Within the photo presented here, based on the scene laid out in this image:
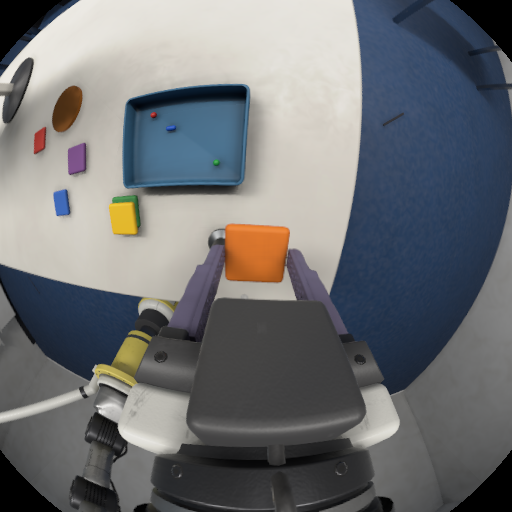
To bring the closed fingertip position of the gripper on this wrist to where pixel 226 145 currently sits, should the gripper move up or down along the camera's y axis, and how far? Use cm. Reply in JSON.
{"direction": "up", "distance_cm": 15.1}

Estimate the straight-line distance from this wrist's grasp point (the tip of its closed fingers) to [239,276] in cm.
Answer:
2.5

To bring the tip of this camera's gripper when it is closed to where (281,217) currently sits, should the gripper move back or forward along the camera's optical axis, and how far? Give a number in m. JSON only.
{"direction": "forward", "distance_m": 0.117}

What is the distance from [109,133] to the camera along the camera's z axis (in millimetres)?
210

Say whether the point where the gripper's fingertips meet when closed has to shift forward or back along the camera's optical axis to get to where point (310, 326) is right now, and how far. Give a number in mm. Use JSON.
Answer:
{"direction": "back", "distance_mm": 127}

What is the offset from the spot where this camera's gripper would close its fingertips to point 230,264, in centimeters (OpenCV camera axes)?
(-2.2, 0.8, 0.0)

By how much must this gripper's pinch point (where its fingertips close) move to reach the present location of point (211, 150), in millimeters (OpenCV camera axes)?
(-62, -146, 68)

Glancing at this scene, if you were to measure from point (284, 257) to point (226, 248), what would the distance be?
0.166ft

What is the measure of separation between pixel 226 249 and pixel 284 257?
0.051 m

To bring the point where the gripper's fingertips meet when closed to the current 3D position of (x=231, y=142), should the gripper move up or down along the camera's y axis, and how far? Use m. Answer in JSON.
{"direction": "up", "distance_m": 0.155}

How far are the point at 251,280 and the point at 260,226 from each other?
5.1cm

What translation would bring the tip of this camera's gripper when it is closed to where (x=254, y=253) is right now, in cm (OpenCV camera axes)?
(-0.1, -0.2, -0.4)

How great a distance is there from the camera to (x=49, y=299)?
4.448ft

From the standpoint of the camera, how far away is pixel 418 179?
916mm

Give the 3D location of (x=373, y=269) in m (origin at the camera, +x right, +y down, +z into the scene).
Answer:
(0.842, 0.097, 1.209)

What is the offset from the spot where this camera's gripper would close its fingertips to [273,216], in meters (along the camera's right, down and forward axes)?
(0.026, -0.059, 0.116)

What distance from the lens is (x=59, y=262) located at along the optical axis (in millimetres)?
311

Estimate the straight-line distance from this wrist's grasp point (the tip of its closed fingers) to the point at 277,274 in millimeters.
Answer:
27

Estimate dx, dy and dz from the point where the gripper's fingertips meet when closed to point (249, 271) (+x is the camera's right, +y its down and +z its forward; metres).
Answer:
(-0.006, 0.014, 0.003)

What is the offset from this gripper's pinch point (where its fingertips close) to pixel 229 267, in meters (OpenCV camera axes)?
(-0.024, 0.011, 0.001)
